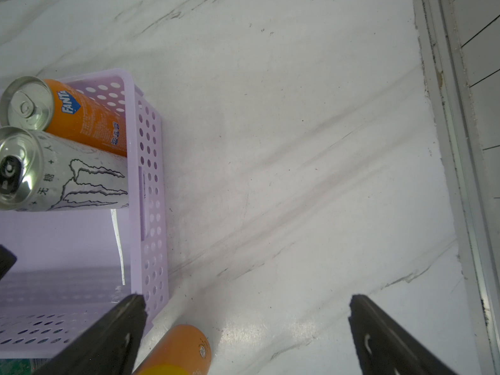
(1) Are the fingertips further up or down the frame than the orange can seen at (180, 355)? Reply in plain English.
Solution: In the frame, the fingertips appear further up.
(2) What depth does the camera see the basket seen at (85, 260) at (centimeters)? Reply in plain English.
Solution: The distance between the camera and the basket comes out to 28.9 centimeters.
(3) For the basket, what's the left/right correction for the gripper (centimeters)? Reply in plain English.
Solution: The lateral shift required before the jaws line up with the basket is 22.2 centimeters left.
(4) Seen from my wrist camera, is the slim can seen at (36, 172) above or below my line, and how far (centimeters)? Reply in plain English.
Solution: Seen from the wrist camera, the slim can seen at (36, 172) sits off the gripper axis vertically, at 3.1 centimeters up.
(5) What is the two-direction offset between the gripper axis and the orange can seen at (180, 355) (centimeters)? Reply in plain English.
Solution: In its own frame, the gripper should go toward the orange can seen at (180, 355) by 6.6 centimeters left and 14.4 centimeters down.
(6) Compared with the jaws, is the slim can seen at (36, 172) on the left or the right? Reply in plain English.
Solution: To reach the slim can seen at (36, 172), the hand has to go left.
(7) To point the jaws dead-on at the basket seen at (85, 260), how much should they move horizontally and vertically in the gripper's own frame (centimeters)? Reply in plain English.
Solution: The in-plane displacement from the gripper axis to the basket seen at (85, 260) amounts to 22.2 centimeters left and 12.7 centimeters down.
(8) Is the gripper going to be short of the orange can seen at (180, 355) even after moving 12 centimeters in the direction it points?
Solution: no
